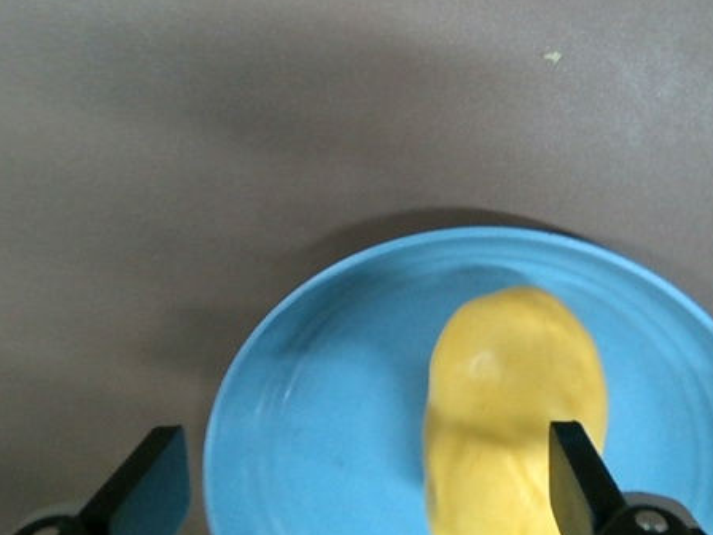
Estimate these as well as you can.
Input: how much left or right till im lined up with the potato @ (x=514, y=443)
(Unit: centimetres)
Output: Right by 4.0 cm.
Input: Sideways adjustment for the light-blue plate @ (x=311, y=421), in centimetres?
Output: Left by 2.5 cm.
Input: After going 10 cm forward, am I still short of the light-blue plate @ (x=311, y=421)?
Output: No.
